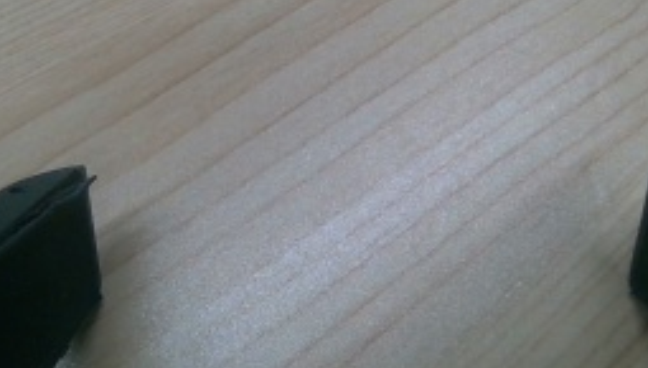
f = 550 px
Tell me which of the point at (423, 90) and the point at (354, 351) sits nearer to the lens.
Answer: The point at (354, 351).
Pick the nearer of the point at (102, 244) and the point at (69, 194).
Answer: The point at (69, 194).
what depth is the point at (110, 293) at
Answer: 9.6 centimeters.
